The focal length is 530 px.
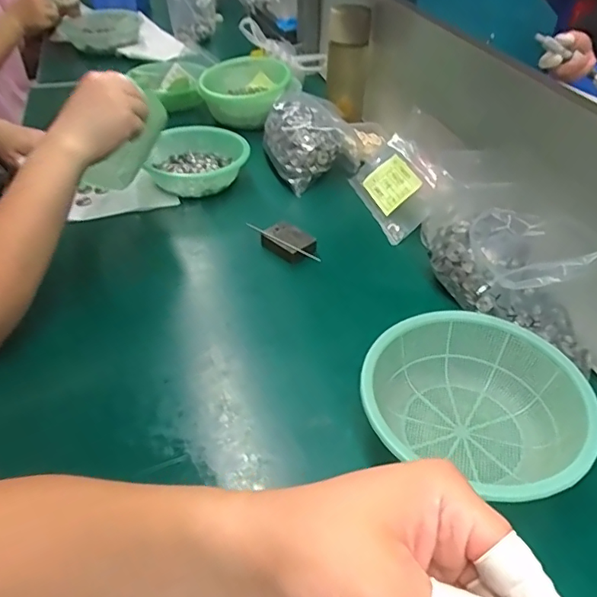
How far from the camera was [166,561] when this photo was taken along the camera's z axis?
0.250 meters

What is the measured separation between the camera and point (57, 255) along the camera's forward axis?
65.3cm

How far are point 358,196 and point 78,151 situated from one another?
40.7 centimetres

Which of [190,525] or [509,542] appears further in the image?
[190,525]

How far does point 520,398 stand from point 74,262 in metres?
0.530

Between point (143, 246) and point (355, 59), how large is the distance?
50.1 cm

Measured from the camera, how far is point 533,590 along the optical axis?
0.197 m

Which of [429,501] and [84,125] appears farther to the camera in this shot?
[84,125]

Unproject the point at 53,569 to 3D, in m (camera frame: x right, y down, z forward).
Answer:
(-0.128, 0.141, 0.277)

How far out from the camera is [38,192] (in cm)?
58.5

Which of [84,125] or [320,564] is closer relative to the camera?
[320,564]

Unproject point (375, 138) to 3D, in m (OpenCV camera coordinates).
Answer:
(0.138, -0.286, 0.946)

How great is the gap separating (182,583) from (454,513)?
132 mm

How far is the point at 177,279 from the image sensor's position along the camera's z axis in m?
0.678

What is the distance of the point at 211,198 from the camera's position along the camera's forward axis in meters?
0.803

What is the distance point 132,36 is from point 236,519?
134.7 cm

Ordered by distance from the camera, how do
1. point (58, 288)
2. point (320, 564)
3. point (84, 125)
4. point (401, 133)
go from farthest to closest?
point (401, 133) → point (58, 288) → point (84, 125) → point (320, 564)

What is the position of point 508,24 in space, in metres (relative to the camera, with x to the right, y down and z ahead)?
(0.381, -0.497, 0.965)

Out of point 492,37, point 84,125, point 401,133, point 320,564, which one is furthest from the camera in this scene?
point 492,37

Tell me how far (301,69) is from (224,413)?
87.8 cm

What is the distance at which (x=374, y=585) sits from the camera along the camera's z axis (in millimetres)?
191

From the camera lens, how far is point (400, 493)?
216mm

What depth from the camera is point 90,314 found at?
0.644m
